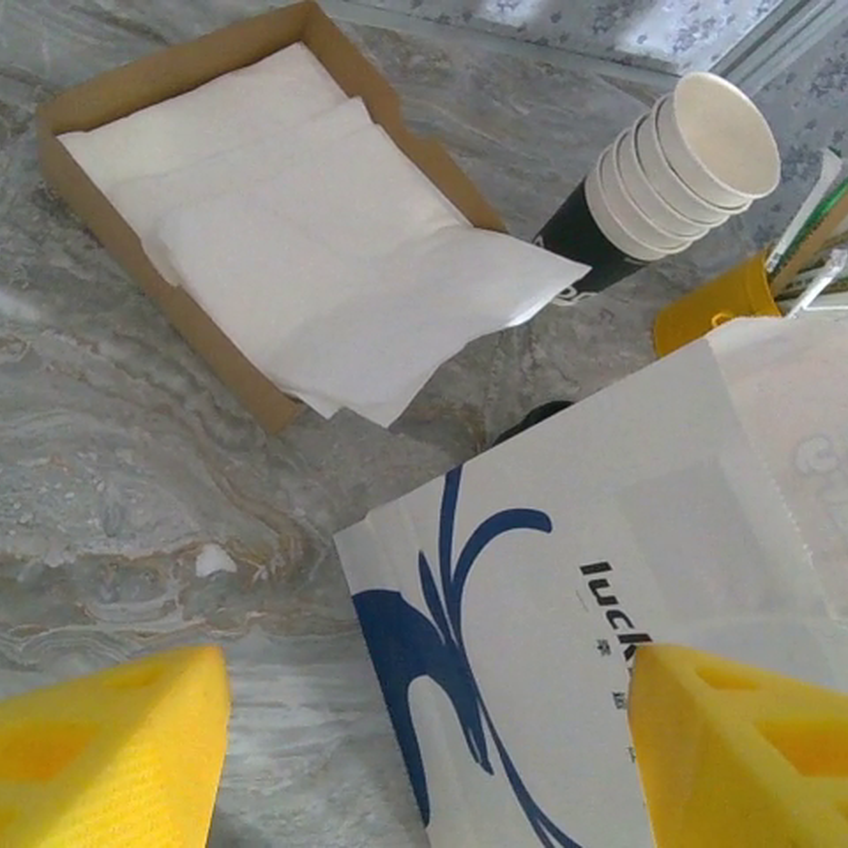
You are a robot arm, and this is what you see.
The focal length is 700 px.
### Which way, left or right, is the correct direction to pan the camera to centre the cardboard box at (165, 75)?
left

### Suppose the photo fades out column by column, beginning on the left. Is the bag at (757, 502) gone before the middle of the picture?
no

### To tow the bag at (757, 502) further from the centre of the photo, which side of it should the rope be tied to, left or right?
right

